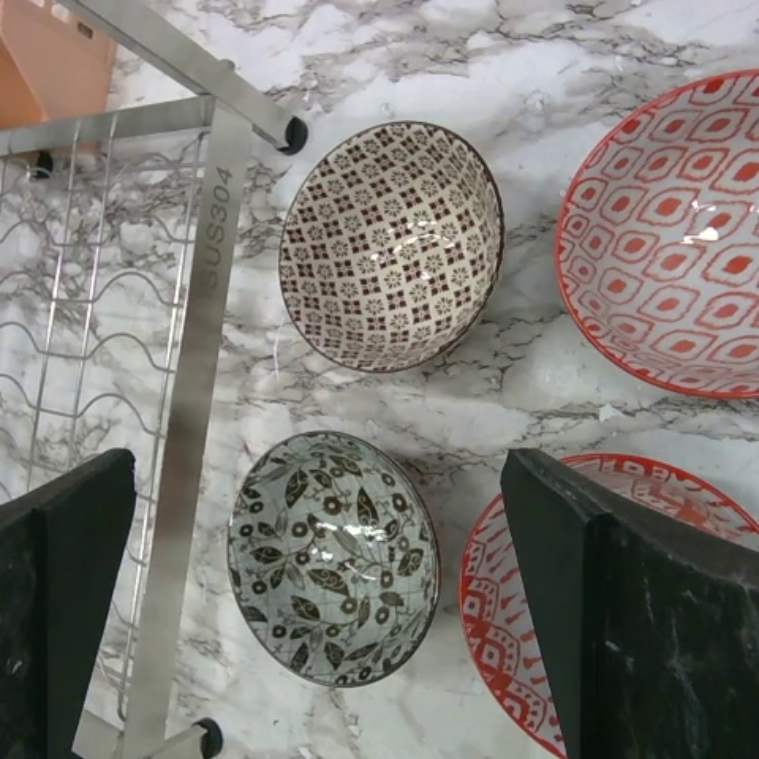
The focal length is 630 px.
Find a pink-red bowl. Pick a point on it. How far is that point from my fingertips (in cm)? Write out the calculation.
Where the fingertips would meet: pixel (319, 458), depth ≈ 14.9 cm
Pink-red bowl: pixel (704, 230), depth ≈ 26.3 cm
Forward = object depth - fingertip depth = 26.3 - 14.9 = 11.4 cm
Right of the fingertips ≈ 15.9 cm
Down from the fingertips ≈ -8.3 cm
Distance = sqrt(forward^2 + right^2 + down^2) = sqrt(11.4^2 + 15.9^2 + (-8.3)^2) = 21.3 cm
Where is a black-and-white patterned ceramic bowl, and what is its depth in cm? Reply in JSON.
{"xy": [332, 538], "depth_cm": 34.3}
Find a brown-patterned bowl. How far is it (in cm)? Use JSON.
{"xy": [392, 237], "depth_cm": 33.5}
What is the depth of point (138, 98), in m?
0.47
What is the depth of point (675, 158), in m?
0.26
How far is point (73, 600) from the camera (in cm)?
11.3
